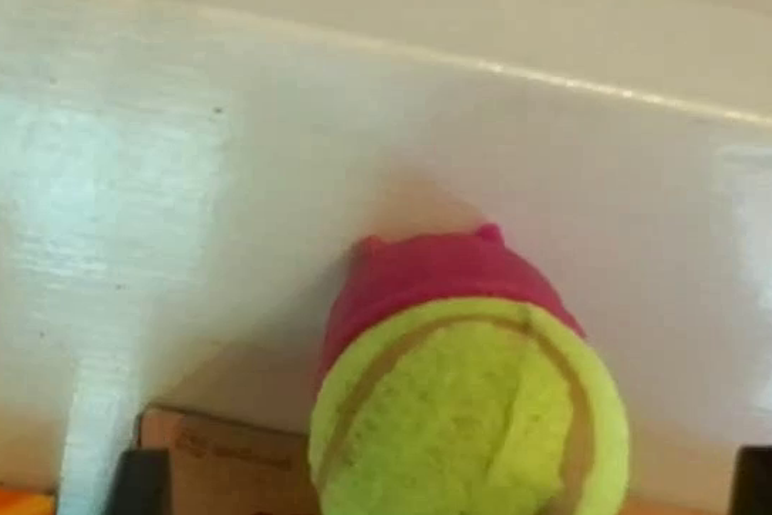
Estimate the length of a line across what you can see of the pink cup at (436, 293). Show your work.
Physical size: about 4.5 cm
Edges: (331, 310), (544, 276)
Size in the image = sqrt((544 - 331)^2 + (310 - 276)^2) = 216 px
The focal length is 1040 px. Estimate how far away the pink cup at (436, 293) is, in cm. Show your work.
Distance from the camera = focal length * physical size / size in the image = 1040 * 4.5 / 216 = 21.7 cm
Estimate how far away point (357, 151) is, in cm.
22.2
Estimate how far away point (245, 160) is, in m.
0.223
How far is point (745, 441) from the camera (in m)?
0.291
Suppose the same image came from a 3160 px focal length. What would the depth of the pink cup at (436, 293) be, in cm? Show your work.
Distance from the camera = focal length * physical size / size in the image = 3160 * 4.5 / 216 = 65.8 cm
